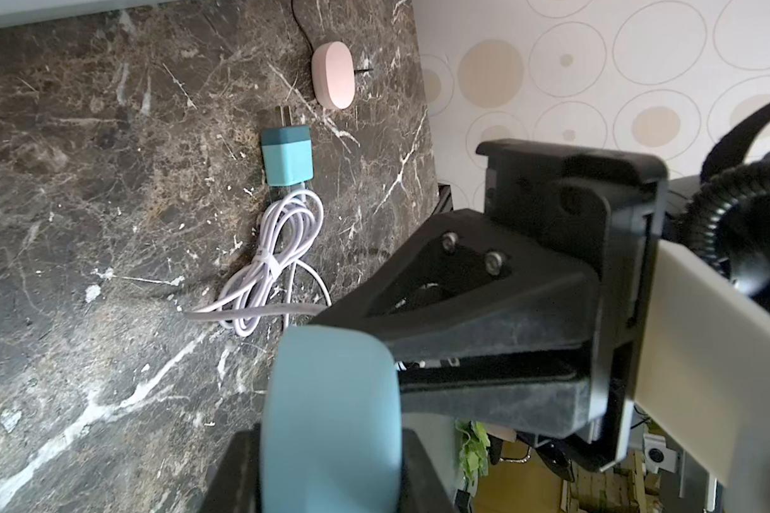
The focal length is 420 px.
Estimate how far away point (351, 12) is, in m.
0.492
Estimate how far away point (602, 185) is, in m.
0.120
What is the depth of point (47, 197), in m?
0.213
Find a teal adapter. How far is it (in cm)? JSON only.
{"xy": [284, 141], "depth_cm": 33.9}
